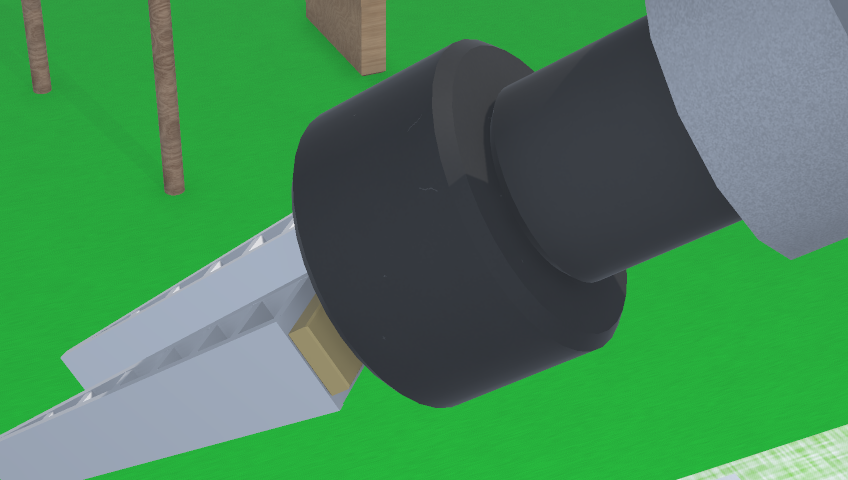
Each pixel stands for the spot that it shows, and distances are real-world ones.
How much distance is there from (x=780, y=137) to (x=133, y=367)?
184 millimetres

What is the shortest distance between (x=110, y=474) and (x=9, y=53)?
3.470 ft

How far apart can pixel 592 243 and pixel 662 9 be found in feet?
0.189

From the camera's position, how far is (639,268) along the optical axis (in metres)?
2.013

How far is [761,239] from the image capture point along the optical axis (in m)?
0.332

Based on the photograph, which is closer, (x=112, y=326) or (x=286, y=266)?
(x=286, y=266)

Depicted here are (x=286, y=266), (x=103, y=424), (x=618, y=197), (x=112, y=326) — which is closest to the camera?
(x=618, y=197)

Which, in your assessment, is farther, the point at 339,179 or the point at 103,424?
the point at 103,424

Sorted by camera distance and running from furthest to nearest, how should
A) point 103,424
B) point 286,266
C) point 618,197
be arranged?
point 286,266
point 103,424
point 618,197

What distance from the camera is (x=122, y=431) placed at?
408mm

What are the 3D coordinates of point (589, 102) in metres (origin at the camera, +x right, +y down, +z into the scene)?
(0.037, -0.030, 0.346)

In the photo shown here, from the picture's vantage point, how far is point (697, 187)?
34.0 cm

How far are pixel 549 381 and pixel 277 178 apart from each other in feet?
1.879

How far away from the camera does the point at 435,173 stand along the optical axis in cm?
34.8

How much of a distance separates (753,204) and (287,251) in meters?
0.155

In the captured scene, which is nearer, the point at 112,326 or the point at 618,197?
the point at 618,197

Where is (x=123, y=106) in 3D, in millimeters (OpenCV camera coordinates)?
(-454, -202, 2362)

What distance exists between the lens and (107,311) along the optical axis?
6.283 feet

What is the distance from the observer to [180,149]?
6.952 feet

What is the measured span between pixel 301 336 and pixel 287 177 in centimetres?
184.1

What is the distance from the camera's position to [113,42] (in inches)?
100.26

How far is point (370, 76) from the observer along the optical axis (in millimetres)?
2458

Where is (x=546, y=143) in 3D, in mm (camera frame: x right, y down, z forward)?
(27, -22, 350)
